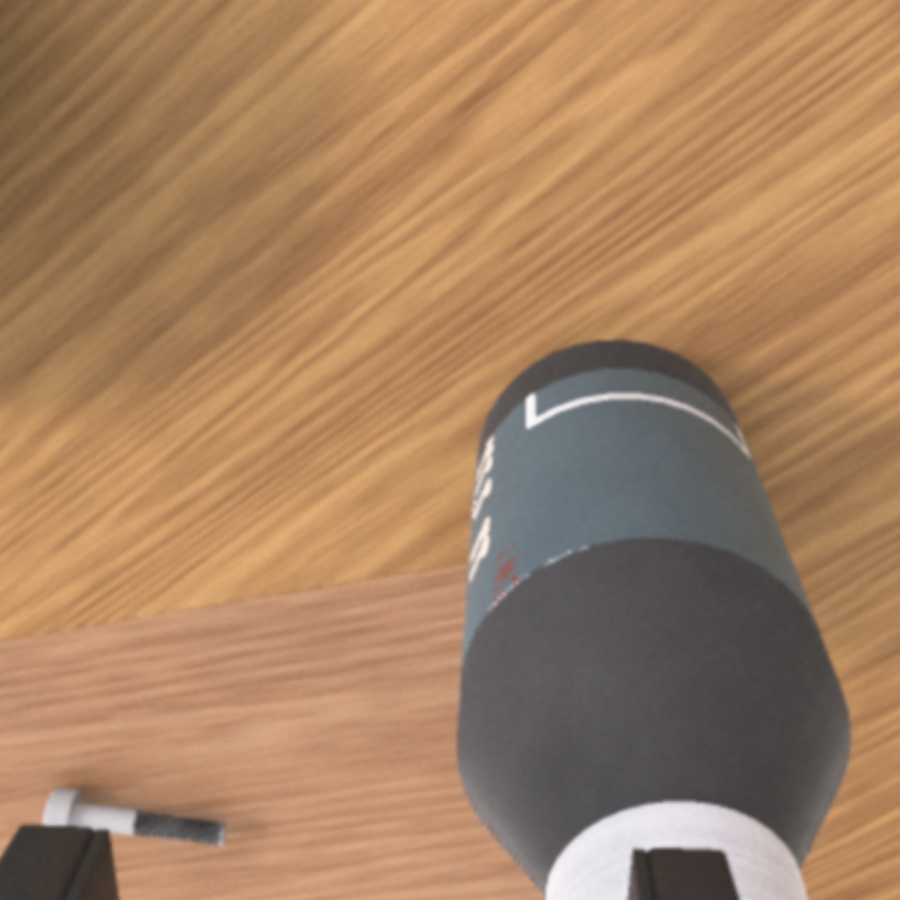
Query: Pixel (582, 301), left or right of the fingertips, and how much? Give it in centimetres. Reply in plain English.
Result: Estimate: 2.6cm right.
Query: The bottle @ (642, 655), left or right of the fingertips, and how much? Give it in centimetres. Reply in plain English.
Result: Estimate: 2.9cm right.
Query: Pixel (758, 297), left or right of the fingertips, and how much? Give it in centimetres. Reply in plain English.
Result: Estimate: 5.9cm right.
